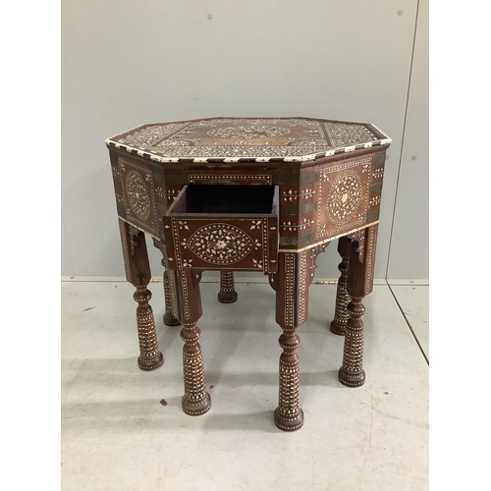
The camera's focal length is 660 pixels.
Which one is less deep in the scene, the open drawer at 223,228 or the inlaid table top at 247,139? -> the open drawer
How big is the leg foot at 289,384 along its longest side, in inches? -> 10 inches
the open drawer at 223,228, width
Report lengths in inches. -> 9 inches
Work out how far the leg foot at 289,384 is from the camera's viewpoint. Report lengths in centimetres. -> 157 centimetres
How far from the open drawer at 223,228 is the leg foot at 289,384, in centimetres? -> 47 centimetres
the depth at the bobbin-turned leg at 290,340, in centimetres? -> 154 centimetres
